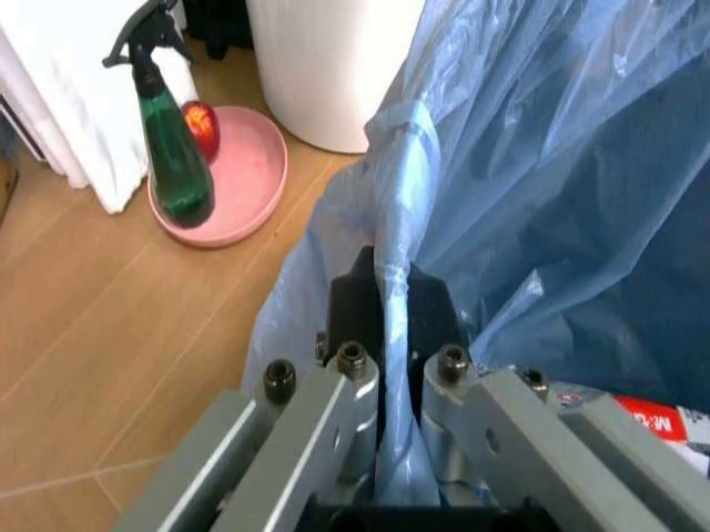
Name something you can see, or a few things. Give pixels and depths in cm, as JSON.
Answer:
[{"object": "green spray bottle", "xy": [169, 137], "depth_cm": 44.7}, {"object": "pink dish", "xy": [239, 171], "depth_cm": 57.5}]

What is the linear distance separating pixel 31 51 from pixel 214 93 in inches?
11.39

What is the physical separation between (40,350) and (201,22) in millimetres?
512

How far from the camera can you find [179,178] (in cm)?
47.8

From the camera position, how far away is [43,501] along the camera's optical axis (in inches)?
15.04

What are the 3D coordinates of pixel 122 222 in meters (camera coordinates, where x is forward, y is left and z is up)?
(0.530, 0.344, 0.050)

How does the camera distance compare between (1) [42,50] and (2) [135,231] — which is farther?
(2) [135,231]

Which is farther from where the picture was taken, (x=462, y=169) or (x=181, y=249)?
(x=181, y=249)

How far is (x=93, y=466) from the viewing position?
398 millimetres

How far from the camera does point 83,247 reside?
1.674ft

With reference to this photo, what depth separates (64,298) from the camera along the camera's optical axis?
478 millimetres

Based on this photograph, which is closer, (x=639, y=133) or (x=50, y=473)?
(x=639, y=133)

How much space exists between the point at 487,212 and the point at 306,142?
0.443 m

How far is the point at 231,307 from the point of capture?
0.484 meters

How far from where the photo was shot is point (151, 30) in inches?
14.97

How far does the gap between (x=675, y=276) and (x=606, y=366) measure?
6.0cm

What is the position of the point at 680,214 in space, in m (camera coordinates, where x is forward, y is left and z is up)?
(0.192, -0.177, 0.021)

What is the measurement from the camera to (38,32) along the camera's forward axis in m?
0.386
